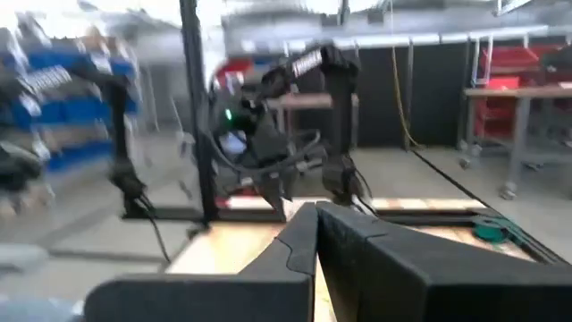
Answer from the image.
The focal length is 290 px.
How far is the spot at pixel (548, 69) from where the picture was taken? Report lengths in feet. Digits only.
Answer:
11.2
Depth estimate for the spot at pixel (138, 45), please. Report lengths in feet. Digits only.
Answer:
12.7
what is distance of the spot at pixel (67, 194) to the camera
Report lengths in feet. Digits only.
Answer:
10.8
